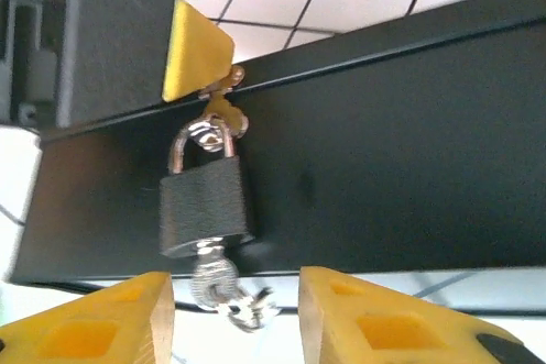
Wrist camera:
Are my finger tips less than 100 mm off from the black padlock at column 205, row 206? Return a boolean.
true
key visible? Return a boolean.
true
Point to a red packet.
not in frame
